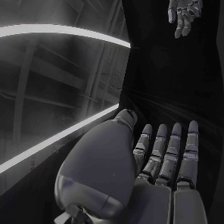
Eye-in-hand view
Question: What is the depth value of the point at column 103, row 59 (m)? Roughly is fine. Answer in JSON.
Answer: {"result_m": 2.40}

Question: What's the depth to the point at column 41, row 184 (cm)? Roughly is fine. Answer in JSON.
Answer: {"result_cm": 54}

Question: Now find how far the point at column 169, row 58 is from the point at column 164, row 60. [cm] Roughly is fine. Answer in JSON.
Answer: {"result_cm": 7}

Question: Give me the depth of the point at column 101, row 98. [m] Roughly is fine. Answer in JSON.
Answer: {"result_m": 2.60}

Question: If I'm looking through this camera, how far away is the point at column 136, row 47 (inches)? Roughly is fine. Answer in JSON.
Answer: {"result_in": 53}

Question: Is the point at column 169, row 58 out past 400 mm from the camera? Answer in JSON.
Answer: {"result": true}

